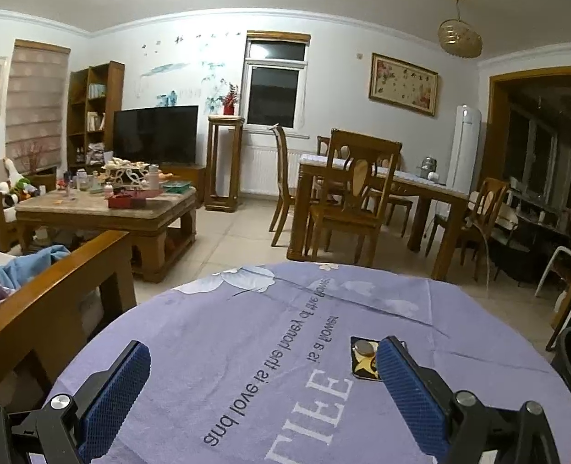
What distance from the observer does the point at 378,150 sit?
4.885 ft

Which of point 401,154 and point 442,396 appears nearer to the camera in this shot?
point 442,396

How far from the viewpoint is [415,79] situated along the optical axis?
3060 millimetres

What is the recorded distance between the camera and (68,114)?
2.73 metres

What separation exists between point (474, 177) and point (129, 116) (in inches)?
175.36

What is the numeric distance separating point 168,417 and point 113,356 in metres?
0.08

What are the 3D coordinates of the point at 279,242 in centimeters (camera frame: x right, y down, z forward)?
(-5.3, 9.3, 245.2)

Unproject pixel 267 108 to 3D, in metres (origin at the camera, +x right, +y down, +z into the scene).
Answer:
(-0.197, -1.574, 3.353)

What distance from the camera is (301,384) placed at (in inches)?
8.26

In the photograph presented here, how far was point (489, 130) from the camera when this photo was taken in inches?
115.46

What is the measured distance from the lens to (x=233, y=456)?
13.8cm

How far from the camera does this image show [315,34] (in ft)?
9.67

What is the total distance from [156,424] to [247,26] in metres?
3.92

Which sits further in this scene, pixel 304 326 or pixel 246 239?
pixel 246 239

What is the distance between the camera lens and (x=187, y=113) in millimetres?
2925

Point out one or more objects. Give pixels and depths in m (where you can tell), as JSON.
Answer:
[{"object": "cluttered coffee table", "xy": [107, 213], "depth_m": 1.363}, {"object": "wooden armchair", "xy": [8, 306]}]

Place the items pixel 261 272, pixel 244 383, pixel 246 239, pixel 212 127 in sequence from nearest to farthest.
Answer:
pixel 244 383, pixel 261 272, pixel 246 239, pixel 212 127

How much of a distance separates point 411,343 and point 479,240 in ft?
8.78
